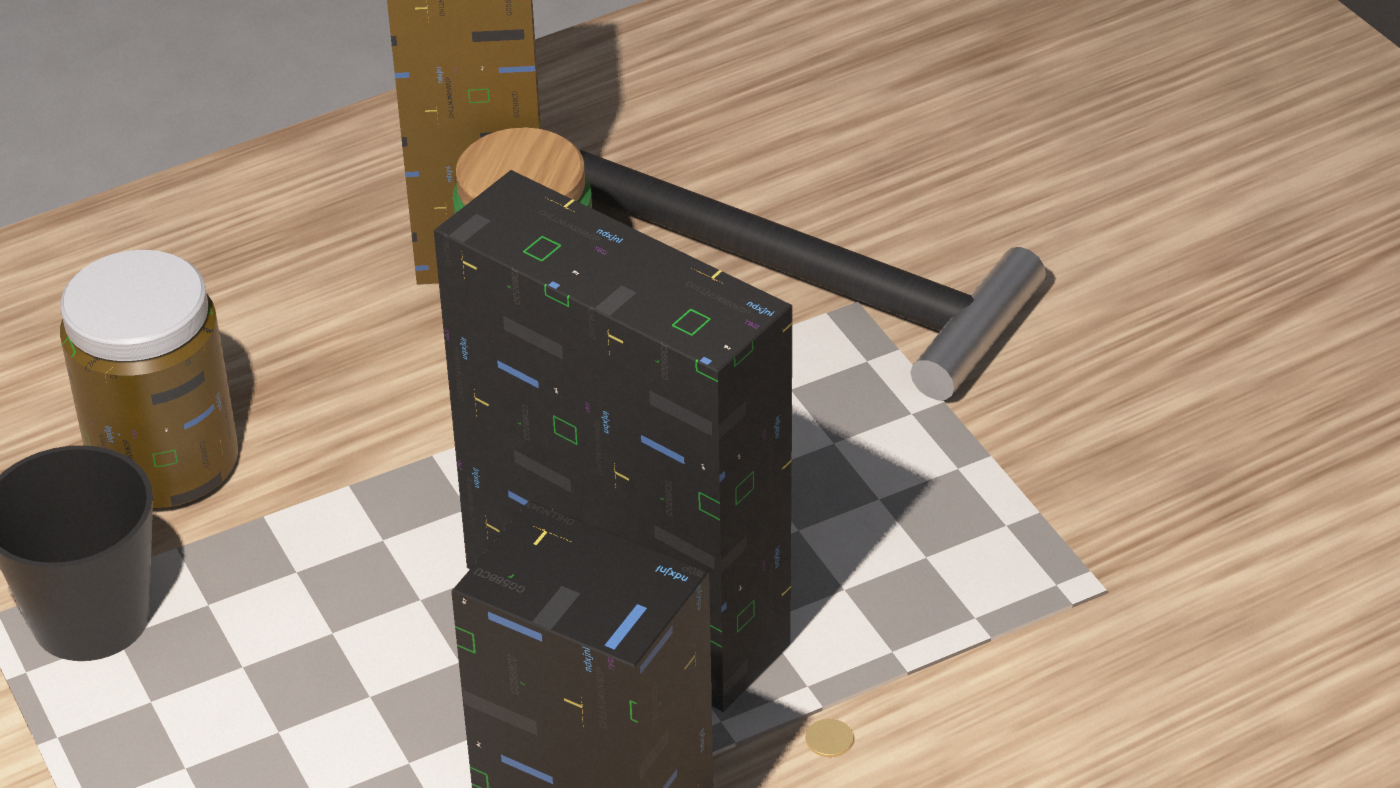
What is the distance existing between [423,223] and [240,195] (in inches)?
5.95

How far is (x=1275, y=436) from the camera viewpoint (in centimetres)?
162.0

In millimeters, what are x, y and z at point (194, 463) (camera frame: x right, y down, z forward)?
(-264, 36, 1574)

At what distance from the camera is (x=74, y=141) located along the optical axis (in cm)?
307.9

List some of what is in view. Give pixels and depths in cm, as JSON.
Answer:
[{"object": "box", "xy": [623, 401], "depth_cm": 138.2}, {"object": "cup", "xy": [72, 525], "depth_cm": 153.0}]

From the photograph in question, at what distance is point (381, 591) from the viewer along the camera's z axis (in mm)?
1543

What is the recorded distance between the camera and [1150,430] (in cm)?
162.5

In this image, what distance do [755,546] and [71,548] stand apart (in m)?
0.363

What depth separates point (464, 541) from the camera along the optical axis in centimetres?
154.0

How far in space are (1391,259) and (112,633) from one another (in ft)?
2.461

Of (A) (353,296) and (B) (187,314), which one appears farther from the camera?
(A) (353,296)

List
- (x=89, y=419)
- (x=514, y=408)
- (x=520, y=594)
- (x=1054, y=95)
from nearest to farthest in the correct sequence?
(x=520, y=594) < (x=514, y=408) < (x=89, y=419) < (x=1054, y=95)

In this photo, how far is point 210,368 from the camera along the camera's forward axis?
1551mm

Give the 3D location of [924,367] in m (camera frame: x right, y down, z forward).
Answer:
(0.121, -0.014, 1.631)

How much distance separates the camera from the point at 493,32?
63.26 inches

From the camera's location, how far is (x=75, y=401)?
5.126 feet

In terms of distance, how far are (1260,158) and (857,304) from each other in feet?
0.911

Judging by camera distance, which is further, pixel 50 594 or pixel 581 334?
pixel 50 594
